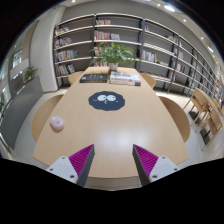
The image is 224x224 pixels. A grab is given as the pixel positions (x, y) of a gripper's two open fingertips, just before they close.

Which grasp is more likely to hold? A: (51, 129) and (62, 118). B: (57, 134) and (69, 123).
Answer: A

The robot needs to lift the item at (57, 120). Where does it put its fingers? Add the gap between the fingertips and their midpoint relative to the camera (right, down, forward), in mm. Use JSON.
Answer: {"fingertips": [[51, 129], [63, 118]], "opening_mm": 89, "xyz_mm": [-261, 58, 355]}

